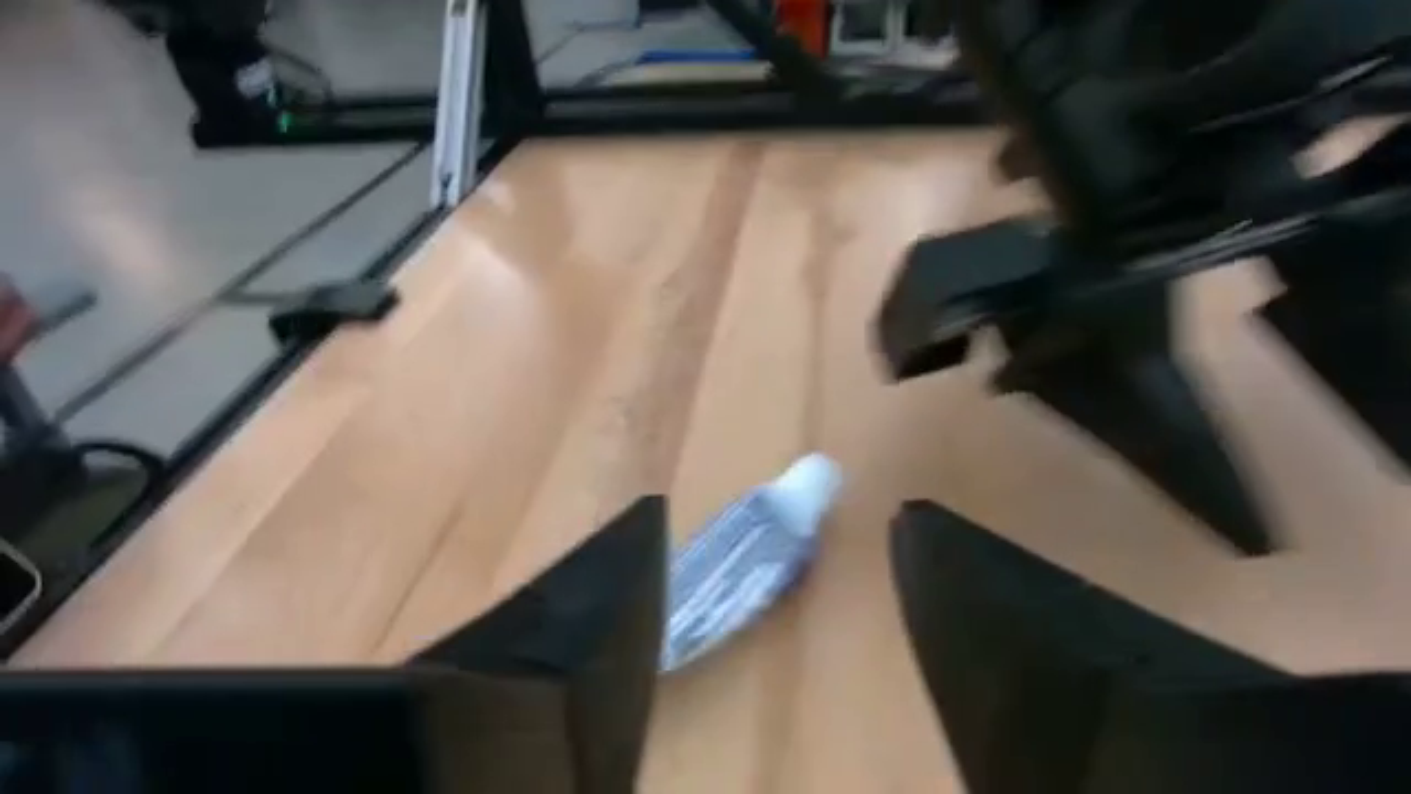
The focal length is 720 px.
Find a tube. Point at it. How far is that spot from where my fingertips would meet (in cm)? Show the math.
Where the fingertips would meet: pixel (776, 521), depth ≈ 10.9 cm
Tube: pixel (739, 550), depth ≈ 19.7 cm
Ahead = object depth − fingertip depth = 19.7 − 10.9 = 8.8 cm
Right of the fingertips ≈ -0.1 cm
Down from the fingertips ≈ 2.3 cm
Distance = √(ahead² + right² + down²) = √(8.8² + (-0.1)² + 2.3²) = 9.1 cm
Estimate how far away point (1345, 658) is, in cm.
17.7
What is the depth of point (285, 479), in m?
0.268
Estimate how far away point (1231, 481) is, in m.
0.164
